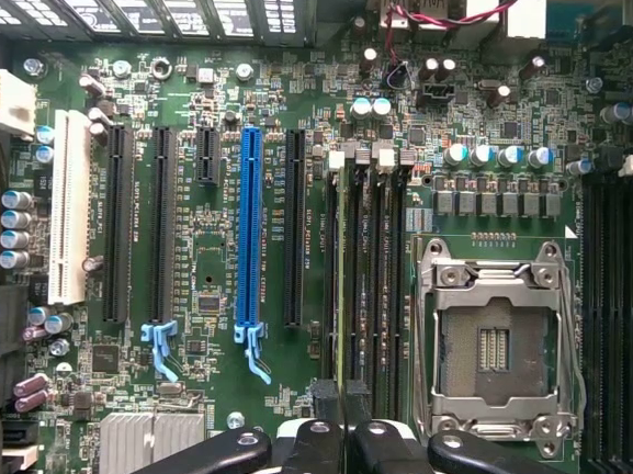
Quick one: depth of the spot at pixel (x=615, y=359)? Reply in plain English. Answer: In camera coordinates, the spot at pixel (x=615, y=359) has a depth of 206mm.
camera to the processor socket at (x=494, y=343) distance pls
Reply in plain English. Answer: The depth of the processor socket at (x=494, y=343) is 206mm.
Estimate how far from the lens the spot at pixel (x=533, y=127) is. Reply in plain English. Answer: The photo places the spot at pixel (x=533, y=127) at a depth of 211mm.
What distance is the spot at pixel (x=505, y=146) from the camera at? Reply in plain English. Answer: The photo places the spot at pixel (x=505, y=146) at a depth of 210mm.
